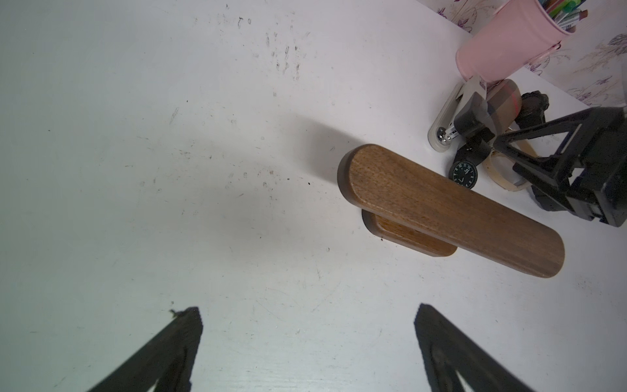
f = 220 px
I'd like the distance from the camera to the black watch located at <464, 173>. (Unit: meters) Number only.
0.310
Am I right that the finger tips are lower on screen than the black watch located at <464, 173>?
yes
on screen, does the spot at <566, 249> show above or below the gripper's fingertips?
above
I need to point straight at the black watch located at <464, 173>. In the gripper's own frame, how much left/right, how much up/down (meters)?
right 0.218; down 0.029
